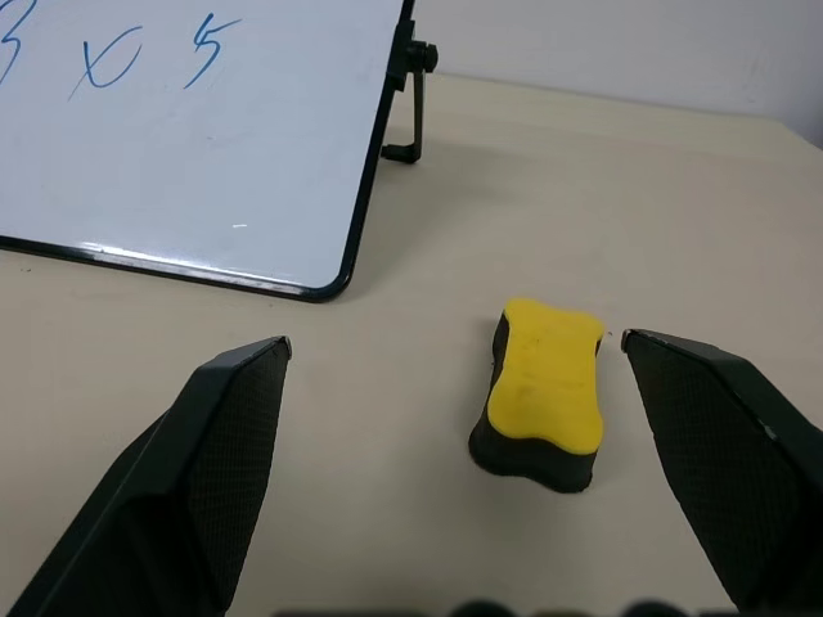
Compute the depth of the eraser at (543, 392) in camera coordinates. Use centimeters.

17.6 cm

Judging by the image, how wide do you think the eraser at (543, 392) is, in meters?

0.038 m

